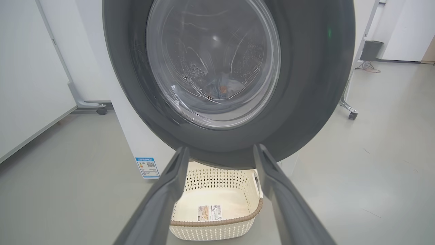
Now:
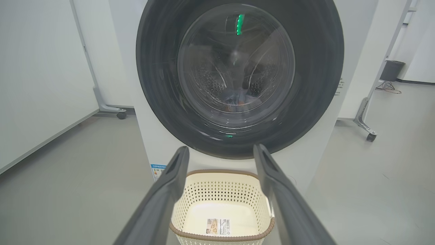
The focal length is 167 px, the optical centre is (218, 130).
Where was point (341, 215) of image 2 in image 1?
[326, 191]
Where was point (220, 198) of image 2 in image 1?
[210, 185]
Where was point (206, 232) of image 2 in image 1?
[198, 220]
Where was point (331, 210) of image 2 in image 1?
[317, 187]
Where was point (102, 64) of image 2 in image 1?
[75, 58]
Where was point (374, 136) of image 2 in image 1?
[355, 114]
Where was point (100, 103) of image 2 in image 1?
[77, 99]
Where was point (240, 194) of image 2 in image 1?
[229, 180]
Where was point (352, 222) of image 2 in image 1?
[337, 197]
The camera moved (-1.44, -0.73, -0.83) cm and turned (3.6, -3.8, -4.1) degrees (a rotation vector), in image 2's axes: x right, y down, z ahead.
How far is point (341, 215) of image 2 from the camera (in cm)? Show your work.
Same point in image 1: (326, 191)
Lens distortion: small
With the camera's turn undone = (326, 191) rotated by (-3.6, 3.8, 4.1) degrees = (340, 215)
Shift in x = 340 - 341 = -1 px, too small to triangulate
Estimated depth ≈ 66.3 cm
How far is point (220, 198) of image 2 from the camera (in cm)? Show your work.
Same point in image 1: (210, 185)
Lens distortion: small
With the camera's turn undone = (210, 185) rotated by (-3.6, 3.8, 4.1) degrees = (217, 196)
Shift in x = 217 - 220 = -3 px, too small to triangulate
Estimated depth ≈ 60.0 cm
